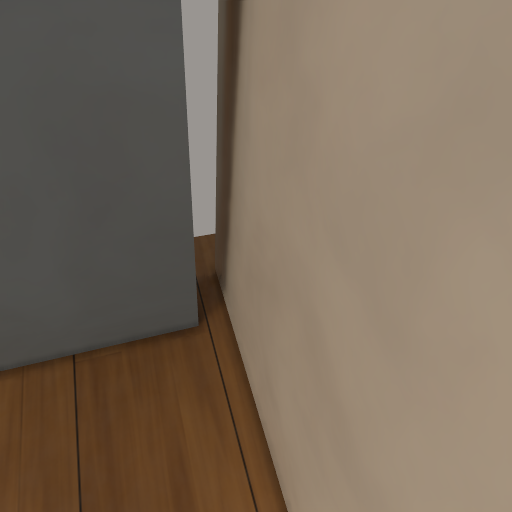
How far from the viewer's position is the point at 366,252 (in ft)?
1.264

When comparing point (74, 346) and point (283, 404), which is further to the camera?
point (74, 346)

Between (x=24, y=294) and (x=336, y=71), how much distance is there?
81.0cm

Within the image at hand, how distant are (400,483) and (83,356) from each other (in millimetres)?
975

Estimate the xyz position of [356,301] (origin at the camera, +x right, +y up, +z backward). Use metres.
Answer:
(0.106, -0.048, -0.423)

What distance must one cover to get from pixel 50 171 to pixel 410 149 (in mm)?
582

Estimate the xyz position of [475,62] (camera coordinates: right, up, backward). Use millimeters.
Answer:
(125, 111, -230)

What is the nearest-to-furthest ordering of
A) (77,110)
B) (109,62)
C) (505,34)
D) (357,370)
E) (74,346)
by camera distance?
1. (505,34)
2. (357,370)
3. (109,62)
4. (77,110)
5. (74,346)

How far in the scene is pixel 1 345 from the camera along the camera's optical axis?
1004 millimetres

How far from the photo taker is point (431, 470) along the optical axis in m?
0.348

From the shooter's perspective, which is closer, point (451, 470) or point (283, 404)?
point (451, 470)

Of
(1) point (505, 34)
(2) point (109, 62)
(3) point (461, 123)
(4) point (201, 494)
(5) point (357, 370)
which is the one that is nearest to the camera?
(1) point (505, 34)

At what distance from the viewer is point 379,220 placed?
354 millimetres

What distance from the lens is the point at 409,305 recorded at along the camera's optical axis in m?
0.334

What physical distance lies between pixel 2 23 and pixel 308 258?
0.471 metres

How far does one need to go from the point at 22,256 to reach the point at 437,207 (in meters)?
0.775

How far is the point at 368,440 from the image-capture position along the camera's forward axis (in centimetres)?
45.8

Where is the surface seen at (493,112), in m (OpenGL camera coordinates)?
(0.133, 0.080, -0.224)

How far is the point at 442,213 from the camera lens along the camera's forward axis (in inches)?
10.92

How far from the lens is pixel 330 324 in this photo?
501 mm

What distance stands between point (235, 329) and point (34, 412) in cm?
56.7

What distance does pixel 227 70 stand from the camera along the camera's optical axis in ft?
2.446

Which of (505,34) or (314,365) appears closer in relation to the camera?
(505,34)
